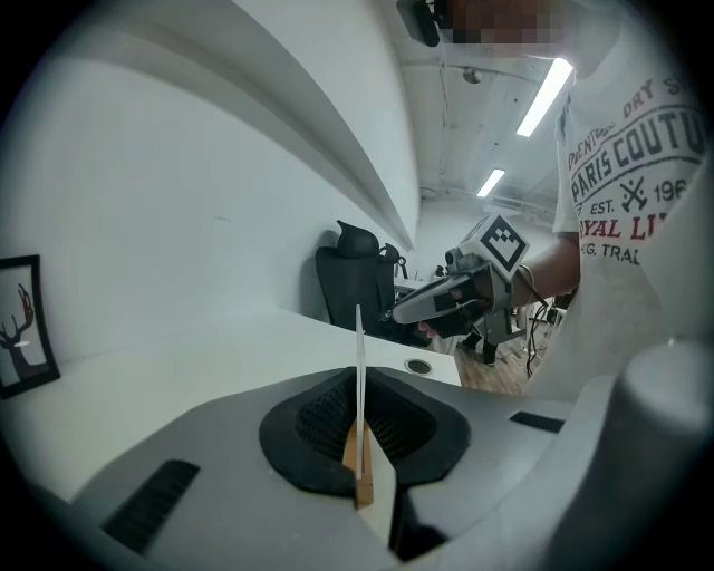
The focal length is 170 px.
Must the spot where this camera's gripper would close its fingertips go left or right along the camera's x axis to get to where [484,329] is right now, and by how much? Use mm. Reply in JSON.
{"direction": "right", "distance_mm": 156}

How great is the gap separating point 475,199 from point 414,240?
2.018 m

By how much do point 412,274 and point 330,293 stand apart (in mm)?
3387

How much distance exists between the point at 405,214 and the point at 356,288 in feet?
4.755

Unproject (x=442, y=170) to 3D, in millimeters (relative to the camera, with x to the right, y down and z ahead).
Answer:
(1617, -2215, 2644)

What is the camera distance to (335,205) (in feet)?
2.592

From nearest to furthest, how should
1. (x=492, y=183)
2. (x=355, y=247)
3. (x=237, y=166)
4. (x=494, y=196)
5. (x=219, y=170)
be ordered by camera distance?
(x=219, y=170), (x=237, y=166), (x=355, y=247), (x=492, y=183), (x=494, y=196)

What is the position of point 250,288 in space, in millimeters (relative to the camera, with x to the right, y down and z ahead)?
(-320, 7, 454)

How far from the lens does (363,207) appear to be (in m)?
1.112

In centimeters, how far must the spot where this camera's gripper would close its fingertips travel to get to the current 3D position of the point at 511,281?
18.4

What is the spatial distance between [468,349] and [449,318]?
2911mm

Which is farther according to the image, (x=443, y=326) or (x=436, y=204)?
(x=436, y=204)

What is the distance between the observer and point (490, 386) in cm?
153.9

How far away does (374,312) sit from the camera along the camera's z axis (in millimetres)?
1181

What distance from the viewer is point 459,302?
183 mm

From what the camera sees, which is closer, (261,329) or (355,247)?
(261,329)

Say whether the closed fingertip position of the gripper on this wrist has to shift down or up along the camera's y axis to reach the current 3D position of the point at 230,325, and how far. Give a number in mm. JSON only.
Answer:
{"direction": "down", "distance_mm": 50}

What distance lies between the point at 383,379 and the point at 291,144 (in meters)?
0.694

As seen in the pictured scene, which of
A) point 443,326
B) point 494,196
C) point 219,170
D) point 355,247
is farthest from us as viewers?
point 494,196

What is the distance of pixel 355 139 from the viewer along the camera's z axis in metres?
0.547

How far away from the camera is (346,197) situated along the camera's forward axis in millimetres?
877

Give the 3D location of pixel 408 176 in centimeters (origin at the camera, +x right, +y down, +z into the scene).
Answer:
(62.3, -132.9, 179.3)

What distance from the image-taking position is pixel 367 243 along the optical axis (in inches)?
35.47

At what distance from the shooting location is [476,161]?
2.148 m

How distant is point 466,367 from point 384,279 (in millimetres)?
1807

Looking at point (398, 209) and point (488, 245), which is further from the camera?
point (398, 209)

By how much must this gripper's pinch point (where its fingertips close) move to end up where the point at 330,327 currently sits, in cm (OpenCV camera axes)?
(-8.7, 7.0, 37.6)
